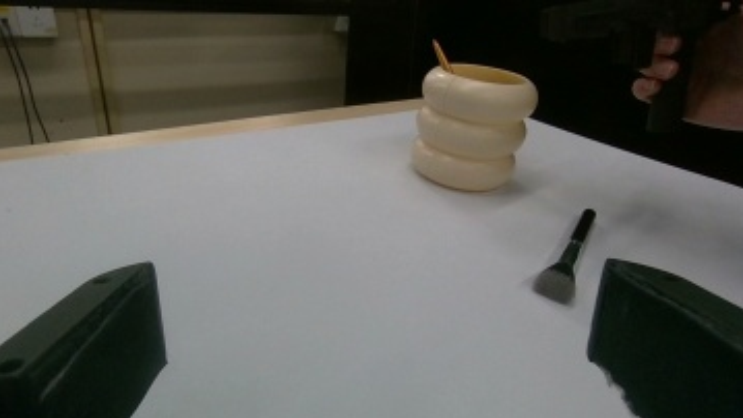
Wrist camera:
Do you think the cup at (481, 98) is narrow enough for the gripper fingers if they open to 5.8 cm?
A. Yes B. No
B
Which 3D move takes the brush at (555, 282) to the cup at (481, 98), stated as camera left/right, up/down and forward/back distances?
A. left: 2.1 cm, up: 14.7 cm and forward: 8.3 cm B. right: 2.1 cm, down: 14.7 cm and forward: 8.3 cm C. right: 2.1 cm, up: 14.7 cm and forward: 8.3 cm D. left: 2.1 cm, down: 14.7 cm and forward: 8.3 cm
A
